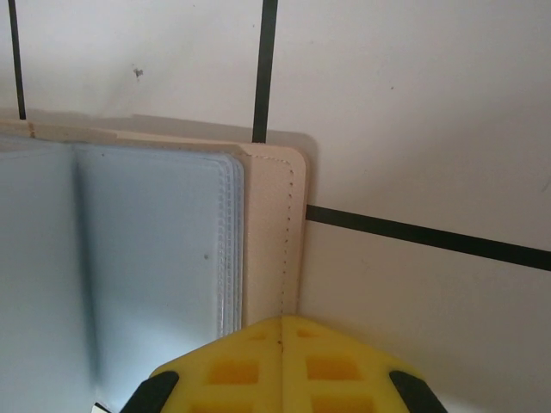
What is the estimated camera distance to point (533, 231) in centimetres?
6.7

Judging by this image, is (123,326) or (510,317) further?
(123,326)

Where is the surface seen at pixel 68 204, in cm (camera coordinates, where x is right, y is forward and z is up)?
(-6.4, 10.4, 0.2)

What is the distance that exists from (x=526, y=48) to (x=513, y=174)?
0.023 meters

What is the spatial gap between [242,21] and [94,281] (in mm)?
94

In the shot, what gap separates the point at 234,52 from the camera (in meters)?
0.086

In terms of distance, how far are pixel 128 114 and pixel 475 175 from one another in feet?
0.313

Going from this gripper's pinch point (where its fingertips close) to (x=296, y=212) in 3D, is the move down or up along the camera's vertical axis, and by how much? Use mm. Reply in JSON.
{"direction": "up", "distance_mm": 34}

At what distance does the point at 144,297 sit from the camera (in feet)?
0.342

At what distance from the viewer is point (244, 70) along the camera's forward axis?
85 mm

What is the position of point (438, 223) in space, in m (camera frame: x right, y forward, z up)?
(0.036, 0.074, -0.003)

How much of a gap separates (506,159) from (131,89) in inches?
3.91

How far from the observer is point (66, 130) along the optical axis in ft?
0.383

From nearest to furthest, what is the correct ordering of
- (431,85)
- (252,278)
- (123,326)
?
(431,85), (252,278), (123,326)

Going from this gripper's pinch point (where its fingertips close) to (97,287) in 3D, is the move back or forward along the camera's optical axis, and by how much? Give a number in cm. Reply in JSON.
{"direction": "forward", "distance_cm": 2.1}

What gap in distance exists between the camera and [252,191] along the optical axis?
0.086m

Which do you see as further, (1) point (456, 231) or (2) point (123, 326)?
(2) point (123, 326)

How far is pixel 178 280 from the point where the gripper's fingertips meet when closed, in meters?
0.033

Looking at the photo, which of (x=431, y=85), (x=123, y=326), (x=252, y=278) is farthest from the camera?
(x=123, y=326)

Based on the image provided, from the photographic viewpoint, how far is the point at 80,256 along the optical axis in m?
0.111

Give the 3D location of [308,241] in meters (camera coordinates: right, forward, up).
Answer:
(0.009, 0.087, -0.008)

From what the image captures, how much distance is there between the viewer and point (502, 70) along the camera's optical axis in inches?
2.51

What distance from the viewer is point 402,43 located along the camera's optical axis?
0.070m

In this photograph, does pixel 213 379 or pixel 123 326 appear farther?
pixel 123 326

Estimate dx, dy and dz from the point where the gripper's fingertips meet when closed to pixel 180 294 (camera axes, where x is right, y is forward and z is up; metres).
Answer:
(-0.029, 0.004, 0.010)

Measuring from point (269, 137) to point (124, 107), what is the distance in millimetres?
50

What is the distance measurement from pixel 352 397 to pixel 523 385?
44 millimetres
